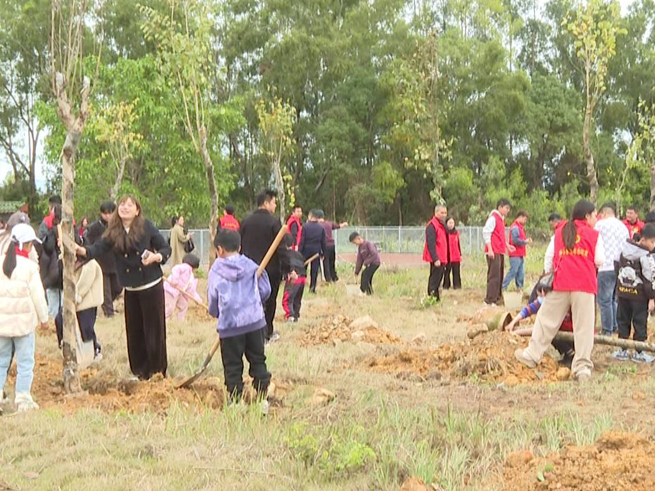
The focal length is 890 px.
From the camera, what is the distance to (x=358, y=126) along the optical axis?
4068cm

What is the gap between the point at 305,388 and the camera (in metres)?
8.21

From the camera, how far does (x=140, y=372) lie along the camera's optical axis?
29.0ft

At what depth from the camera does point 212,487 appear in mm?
5329

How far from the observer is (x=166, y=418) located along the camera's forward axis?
7.03 metres

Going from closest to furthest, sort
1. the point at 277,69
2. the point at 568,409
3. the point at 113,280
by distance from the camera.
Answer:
1. the point at 568,409
2. the point at 113,280
3. the point at 277,69

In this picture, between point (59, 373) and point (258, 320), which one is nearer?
point (258, 320)

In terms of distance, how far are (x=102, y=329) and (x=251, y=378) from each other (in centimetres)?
526

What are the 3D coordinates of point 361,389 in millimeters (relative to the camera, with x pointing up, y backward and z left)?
(-1328, -8185, -317)

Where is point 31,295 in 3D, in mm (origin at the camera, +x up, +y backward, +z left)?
(-420, -7573, 2447)

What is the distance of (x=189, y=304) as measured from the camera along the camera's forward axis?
14929mm

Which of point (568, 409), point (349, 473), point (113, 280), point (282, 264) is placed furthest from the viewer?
point (113, 280)

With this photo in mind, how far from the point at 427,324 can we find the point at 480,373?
15.1 ft

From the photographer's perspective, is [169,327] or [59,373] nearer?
[59,373]

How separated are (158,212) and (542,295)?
90.1 ft

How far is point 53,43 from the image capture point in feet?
28.4

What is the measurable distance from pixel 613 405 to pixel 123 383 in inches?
174

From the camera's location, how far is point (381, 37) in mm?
41370

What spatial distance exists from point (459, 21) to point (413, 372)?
3309 centimetres

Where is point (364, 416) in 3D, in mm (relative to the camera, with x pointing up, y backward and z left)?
(-1331, -6914, -292)

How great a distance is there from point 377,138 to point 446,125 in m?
3.69

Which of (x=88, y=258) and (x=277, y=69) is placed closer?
(x=88, y=258)

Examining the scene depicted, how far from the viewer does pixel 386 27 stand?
4152 cm
